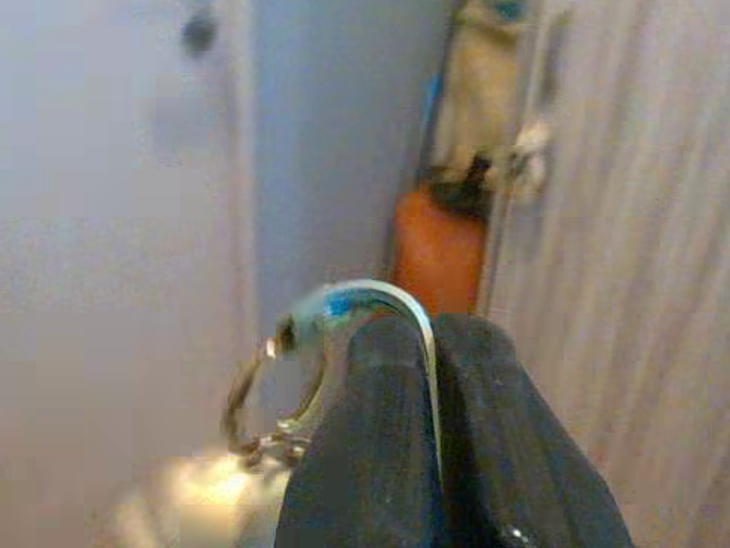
Which object lies further away from the lens, the surface at x=420, y=402 or the surface at x=439, y=156?
The surface at x=439, y=156.

Which is farther from the spot the photo was taken from, the surface at x=504, y=464 or the surface at x=204, y=181?
The surface at x=204, y=181.

camera to the surface at x=669, y=297 longer than camera to the surface at x=206, y=264? Yes or no?
No.

20 centimetres — is the surface at x=269, y=493 closer than that to the camera? Yes or no?
Yes.

What's the straight distance from the surface at x=669, y=297 over to the surface at x=504, y=464?
78.9 centimetres.

